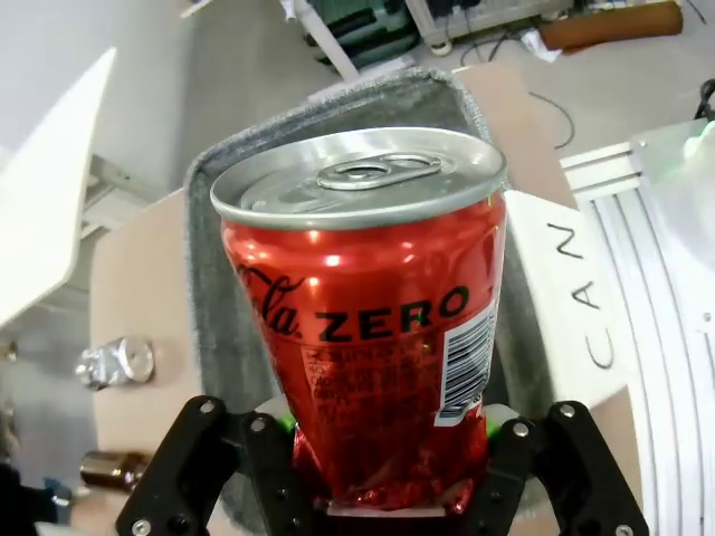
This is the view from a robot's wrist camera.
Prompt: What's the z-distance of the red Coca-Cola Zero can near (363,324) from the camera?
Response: Close to 7.5 cm.

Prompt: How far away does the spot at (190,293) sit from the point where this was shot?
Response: Maybe 26.8 cm.

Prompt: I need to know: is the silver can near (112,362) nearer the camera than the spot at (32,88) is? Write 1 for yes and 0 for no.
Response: 1

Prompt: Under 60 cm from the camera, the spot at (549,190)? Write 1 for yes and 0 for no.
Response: 1

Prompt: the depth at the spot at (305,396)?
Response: That's 8.9 cm.

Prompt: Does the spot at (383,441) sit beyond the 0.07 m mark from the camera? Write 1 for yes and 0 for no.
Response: 1

